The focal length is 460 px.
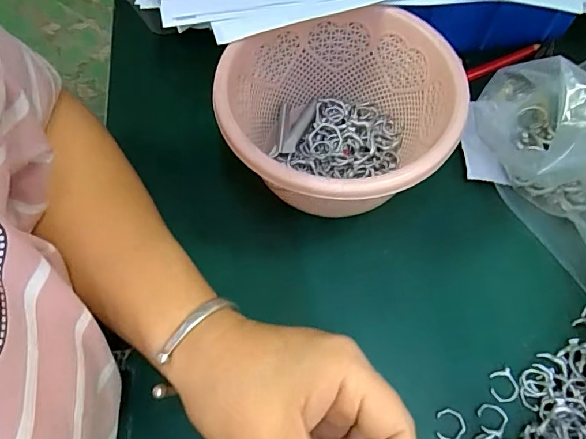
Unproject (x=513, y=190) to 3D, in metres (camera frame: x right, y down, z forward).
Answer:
(0.164, -0.021, 0.341)

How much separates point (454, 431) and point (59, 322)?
22.2 cm

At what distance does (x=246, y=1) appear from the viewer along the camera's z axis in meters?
0.294

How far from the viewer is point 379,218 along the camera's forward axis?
0.325 m

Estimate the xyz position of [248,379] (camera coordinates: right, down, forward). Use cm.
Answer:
(-1.8, 6.5, 18.9)

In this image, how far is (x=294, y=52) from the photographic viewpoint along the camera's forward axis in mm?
328

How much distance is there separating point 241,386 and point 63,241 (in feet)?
0.383

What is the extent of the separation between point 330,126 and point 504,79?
0.136 m

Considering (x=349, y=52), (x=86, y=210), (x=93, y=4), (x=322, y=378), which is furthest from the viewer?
(x=93, y=4)

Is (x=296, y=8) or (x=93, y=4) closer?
(x=296, y=8)

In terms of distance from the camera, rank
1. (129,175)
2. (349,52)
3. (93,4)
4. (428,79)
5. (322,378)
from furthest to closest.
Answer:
(93,4), (349,52), (428,79), (129,175), (322,378)

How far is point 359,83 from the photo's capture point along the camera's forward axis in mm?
352

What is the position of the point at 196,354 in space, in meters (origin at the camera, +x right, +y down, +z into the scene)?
(-0.042, 0.059, 0.201)

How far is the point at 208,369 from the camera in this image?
0.196 metres

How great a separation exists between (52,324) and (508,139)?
0.309 meters

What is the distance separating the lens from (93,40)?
148.6cm

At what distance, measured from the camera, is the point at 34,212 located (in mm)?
228

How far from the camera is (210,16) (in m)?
0.288

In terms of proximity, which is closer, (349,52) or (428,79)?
(428,79)

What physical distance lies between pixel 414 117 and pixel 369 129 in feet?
0.113

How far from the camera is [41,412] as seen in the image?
17.7cm

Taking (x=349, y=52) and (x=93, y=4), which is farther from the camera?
(x=93, y=4)
